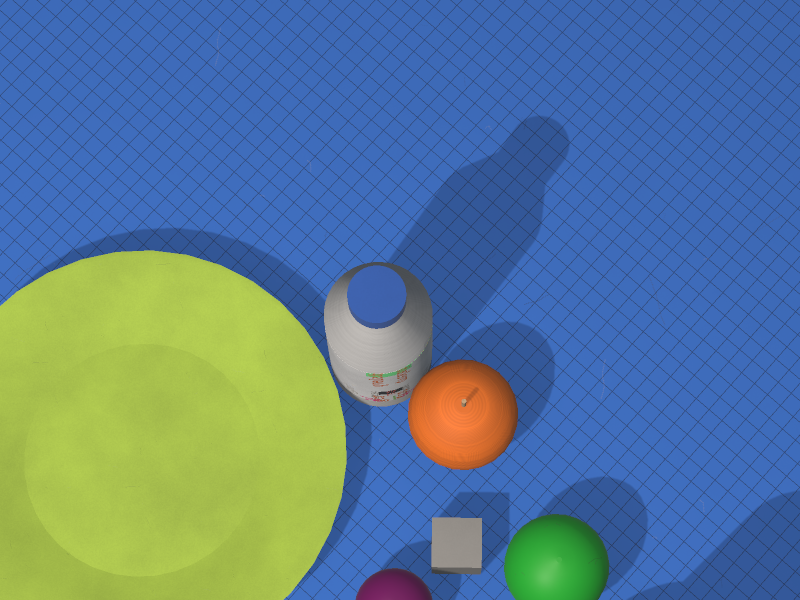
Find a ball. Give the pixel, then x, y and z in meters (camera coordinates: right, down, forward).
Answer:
[556, 560], at (0.083, 0.138, 1.384)

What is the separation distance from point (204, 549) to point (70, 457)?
91 mm

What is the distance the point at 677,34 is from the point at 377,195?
19.8 cm

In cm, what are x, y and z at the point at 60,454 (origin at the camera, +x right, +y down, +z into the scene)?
(-18.8, 8.6, 145.3)

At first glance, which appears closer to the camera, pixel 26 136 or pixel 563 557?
pixel 563 557

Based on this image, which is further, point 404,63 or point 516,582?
point 404,63

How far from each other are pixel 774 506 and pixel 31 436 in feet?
1.358

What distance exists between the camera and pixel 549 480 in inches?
57.15

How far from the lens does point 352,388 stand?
1.434 meters

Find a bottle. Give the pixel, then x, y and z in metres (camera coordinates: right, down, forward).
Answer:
(379, 333), at (-0.010, 0.017, 1.340)

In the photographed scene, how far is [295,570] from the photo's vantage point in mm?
1418

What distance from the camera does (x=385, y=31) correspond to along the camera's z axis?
151.3 centimetres

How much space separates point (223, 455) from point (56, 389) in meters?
0.101

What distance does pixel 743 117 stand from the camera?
4.920 ft

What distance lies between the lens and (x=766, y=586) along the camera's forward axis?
1.437 metres

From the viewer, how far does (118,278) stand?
1460 millimetres

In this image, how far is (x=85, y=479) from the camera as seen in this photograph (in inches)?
57.08

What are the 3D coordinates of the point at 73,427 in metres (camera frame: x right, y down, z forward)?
(-0.182, 0.071, 1.457)
